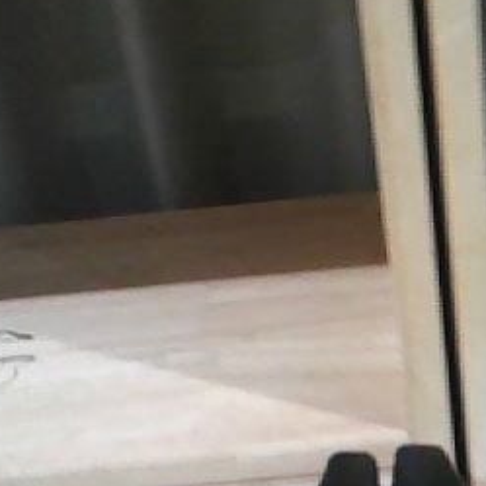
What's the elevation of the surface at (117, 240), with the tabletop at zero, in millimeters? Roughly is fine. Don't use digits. zero millimetres
